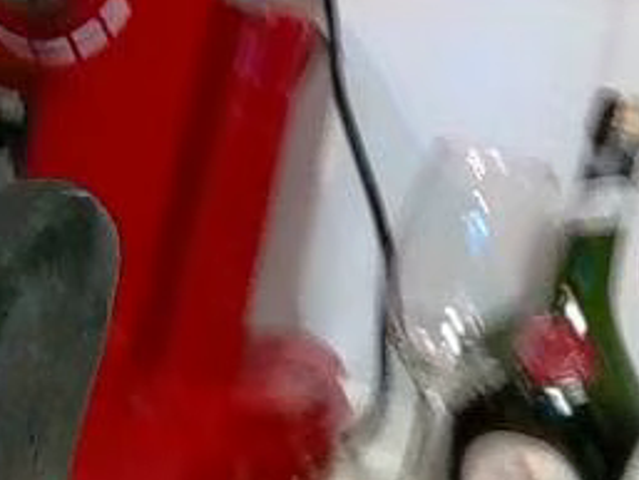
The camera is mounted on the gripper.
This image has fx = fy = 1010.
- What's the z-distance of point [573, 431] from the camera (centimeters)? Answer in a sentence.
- Relative to the camera, point [573, 431] sits at a depth of 48.3 cm.
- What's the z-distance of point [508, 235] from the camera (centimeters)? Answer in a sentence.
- Relative to the camera, point [508, 235] sits at a depth of 48.2 cm.
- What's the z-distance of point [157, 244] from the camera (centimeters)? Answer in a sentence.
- Relative to the camera, point [157, 244] sits at a depth of 42.0 cm.
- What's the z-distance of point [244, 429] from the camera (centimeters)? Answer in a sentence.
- Relative to the camera, point [244, 429] sits at a depth of 43.0 cm.
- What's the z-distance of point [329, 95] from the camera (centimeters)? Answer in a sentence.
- Relative to the camera, point [329, 95] sits at a depth of 51.9 cm.
